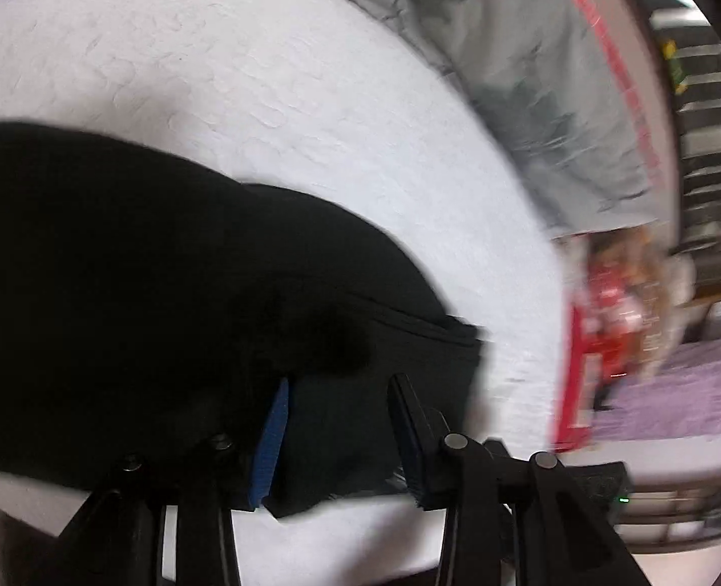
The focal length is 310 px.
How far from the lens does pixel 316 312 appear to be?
0.140m

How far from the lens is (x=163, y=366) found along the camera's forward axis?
0.312ft

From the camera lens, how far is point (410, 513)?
20.9 centimetres

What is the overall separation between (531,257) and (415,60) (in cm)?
31.2

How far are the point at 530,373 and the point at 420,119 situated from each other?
0.345 metres

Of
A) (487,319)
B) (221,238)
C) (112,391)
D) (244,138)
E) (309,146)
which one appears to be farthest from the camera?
(487,319)

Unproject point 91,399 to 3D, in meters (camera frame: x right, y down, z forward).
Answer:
(-0.094, 0.037, 0.075)

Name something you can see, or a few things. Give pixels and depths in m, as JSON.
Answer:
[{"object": "white quilted mattress", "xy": [252, 72], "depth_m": 0.142}, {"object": "folded black fabric pants", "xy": [126, 284], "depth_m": 0.088}]

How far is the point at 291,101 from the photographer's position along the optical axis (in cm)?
15.9

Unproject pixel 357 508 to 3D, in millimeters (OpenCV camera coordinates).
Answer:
(0, 144, 174)

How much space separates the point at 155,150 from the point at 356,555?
27.8 cm

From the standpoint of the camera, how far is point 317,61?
0.582 ft

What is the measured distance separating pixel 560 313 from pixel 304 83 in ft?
1.897

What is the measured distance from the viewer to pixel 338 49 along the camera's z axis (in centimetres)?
19.4

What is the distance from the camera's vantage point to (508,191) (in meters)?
0.385

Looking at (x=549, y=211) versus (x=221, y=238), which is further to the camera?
(x=549, y=211)

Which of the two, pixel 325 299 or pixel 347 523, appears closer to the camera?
pixel 325 299

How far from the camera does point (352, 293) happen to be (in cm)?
15.5
